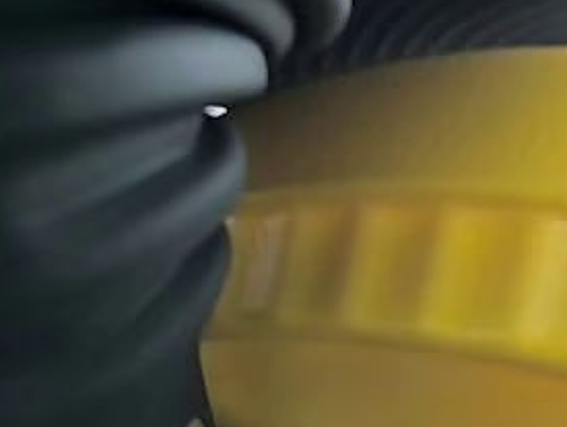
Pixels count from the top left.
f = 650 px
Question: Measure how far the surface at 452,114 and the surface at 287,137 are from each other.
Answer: Best guess: 2.0 cm.

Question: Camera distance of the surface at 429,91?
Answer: Roughly 7.5 cm.

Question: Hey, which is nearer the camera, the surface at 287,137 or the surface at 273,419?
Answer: The surface at 287,137 is closer to the camera.

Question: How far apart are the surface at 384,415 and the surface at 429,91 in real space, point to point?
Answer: Best guess: 4.4 cm.

